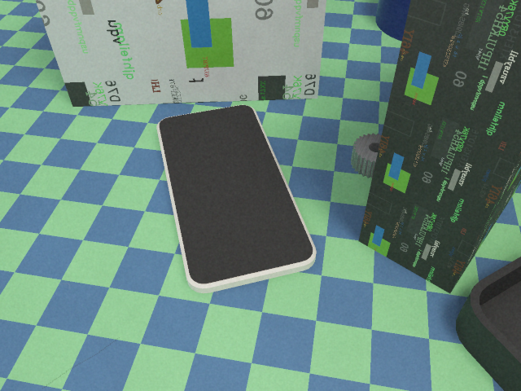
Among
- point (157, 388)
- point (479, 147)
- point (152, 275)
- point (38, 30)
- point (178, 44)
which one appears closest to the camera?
point (479, 147)

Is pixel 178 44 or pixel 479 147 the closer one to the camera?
pixel 479 147

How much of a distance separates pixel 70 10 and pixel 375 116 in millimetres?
238

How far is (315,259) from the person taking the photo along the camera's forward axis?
0.962ft

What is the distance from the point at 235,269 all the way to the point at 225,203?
0.170 feet

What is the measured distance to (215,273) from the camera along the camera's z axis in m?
0.277

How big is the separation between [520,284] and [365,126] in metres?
0.160

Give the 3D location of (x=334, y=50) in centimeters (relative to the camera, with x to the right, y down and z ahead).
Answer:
(6.9, -13.6, 45.8)

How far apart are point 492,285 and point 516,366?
43mm

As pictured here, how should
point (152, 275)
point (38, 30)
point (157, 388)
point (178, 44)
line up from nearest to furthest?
point (157, 388) → point (152, 275) → point (178, 44) → point (38, 30)

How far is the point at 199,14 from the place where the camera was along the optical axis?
13.68 inches

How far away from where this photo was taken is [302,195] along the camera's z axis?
0.330 metres

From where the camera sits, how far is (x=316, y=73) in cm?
38.7

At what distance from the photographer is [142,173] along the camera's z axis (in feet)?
1.135

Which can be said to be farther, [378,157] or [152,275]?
[152,275]

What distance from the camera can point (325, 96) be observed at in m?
0.407

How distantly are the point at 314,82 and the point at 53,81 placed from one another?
0.744 feet

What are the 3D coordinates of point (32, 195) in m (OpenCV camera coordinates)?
(-0.155, 0.000, 0.332)

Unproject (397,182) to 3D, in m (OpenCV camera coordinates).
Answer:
(0.070, -0.007, 0.252)

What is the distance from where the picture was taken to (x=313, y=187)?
33.4 cm

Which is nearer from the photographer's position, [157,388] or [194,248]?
[157,388]

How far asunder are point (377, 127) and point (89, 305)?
242mm

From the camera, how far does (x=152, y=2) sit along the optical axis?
0.340m
